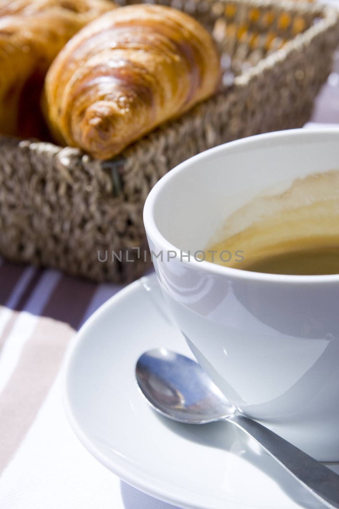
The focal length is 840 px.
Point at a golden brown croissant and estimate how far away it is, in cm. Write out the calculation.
Position in the image: (128, 78)
Edge pixels: (49, 122), (206, 32)
Apparent size = √((206 − 49)² + (122 − 32)²) = 181 px
True size ≈ 9.5 cm
Depth = focal length × true size ÷ apparent size = 840 × 9.5 ÷ 181 = 44.1 cm
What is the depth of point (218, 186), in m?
0.35
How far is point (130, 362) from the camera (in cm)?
35.1
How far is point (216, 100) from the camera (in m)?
0.48
